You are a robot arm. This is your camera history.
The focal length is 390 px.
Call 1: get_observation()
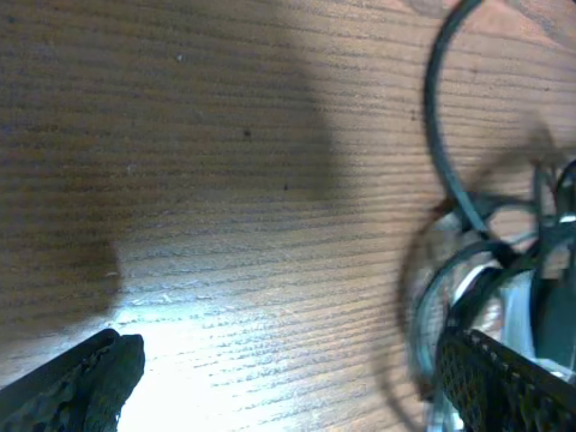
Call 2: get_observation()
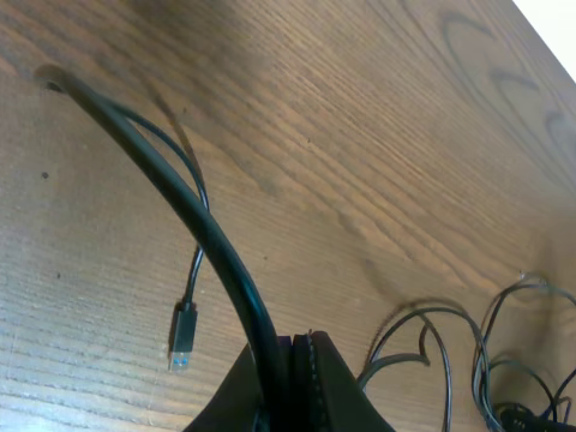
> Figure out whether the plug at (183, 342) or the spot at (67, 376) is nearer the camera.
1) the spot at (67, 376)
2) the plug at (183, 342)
1)
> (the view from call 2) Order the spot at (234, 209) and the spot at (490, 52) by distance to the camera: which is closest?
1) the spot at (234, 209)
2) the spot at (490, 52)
1)
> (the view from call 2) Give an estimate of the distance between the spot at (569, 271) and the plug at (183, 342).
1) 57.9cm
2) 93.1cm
1)
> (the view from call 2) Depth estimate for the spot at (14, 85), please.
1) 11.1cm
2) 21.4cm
2)
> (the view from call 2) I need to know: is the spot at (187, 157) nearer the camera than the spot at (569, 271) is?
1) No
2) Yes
2)
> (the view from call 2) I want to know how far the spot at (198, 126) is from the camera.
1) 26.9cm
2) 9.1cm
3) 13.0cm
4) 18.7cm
1)
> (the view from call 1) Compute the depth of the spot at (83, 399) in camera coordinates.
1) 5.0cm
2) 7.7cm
2)
